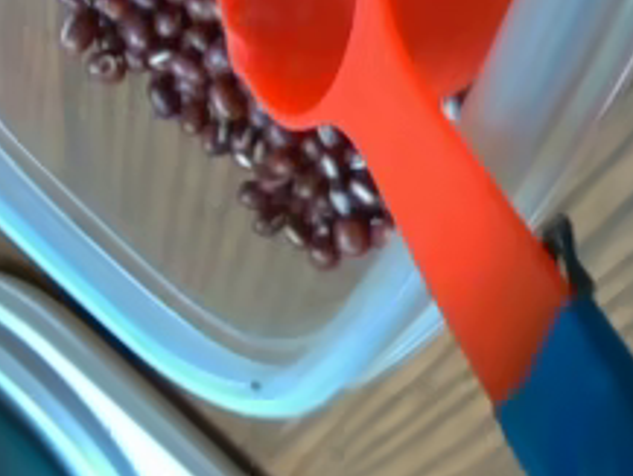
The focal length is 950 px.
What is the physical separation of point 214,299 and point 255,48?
0.185m

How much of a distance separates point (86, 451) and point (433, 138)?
308mm

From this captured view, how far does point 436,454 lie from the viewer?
27.7 centimetres

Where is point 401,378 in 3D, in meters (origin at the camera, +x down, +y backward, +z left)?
(0.040, -0.268, -0.024)

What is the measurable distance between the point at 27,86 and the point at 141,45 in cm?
14.0

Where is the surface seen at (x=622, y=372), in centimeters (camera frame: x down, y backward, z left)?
(1.1, -7.2, -2.4)

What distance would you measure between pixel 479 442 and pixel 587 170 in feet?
0.344

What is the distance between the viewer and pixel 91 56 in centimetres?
19.5

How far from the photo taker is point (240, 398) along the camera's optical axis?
0.166 meters

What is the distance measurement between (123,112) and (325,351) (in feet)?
0.542

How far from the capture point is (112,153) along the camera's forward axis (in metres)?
0.307

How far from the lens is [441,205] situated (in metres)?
0.088

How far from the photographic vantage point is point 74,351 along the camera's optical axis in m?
0.373

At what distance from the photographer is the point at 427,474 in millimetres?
288

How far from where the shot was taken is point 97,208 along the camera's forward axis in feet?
1.093

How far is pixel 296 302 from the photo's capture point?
28.3cm

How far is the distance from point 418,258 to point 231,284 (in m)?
0.214

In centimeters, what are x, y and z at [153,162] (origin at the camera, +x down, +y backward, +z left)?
(-2.2, -29.3, 4.5)
